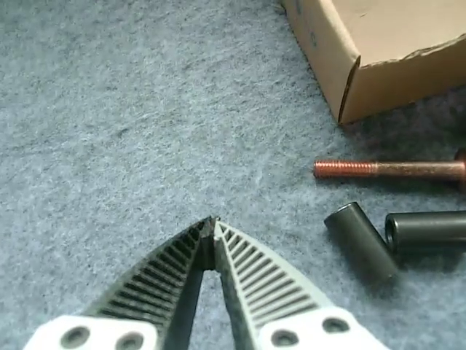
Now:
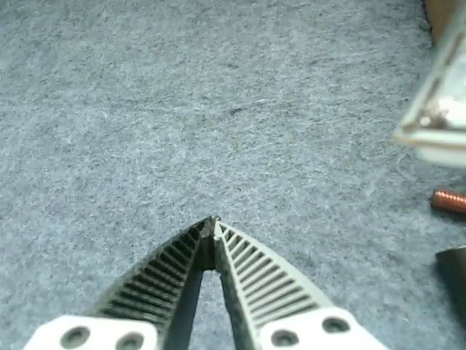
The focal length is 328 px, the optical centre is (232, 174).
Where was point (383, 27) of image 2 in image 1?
[244, 19]
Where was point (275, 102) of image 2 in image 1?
[158, 114]
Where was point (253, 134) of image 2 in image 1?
[142, 151]
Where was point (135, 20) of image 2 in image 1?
[7, 64]
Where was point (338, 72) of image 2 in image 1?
[212, 71]
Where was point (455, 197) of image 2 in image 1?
[330, 164]
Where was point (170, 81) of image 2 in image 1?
[53, 117]
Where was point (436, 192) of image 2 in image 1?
[314, 164]
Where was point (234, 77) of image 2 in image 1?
[114, 99]
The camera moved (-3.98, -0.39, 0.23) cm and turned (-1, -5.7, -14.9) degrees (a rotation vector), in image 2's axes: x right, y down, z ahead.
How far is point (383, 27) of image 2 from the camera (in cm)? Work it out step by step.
Match in image 1: (244, 19)
Lens distortion: small
With the camera's turn undone = (244, 19) rotated by (1, 5.7, 14.9) degrees = (318, 22)
Parallax in x = 318 − 383 = -65 px
Pixels from centre = 318 − 232 = 86 px
Depth = (focal length × move right − pixels from centre × move ahead) / parallax = (328 × (-3.98) − 86 × 0.23) / (-65) = (-1305.44 − 19.78) / (-65) = -1325.22 / (-65) = 20.4 cm
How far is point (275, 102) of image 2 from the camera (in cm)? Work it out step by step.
Match in image 1: (158, 114)
Lens distortion: small
With the camera's turn undone = (158, 114) rotated by (1, 5.7, 14.9) degrees = (209, 96)
Parallax in x = 209 − 275 = -66 px
Pixels from centre = 209 − 232 = -23 px
Depth = (focal length × move right − pixels from centre × move ahead) / parallax = (328 × (-3.98) − (-23) × 0.23) / (-66) = (-1305.44 − (-5.29)) / (-66) = -1300.15 / (-66) = 19.7 cm
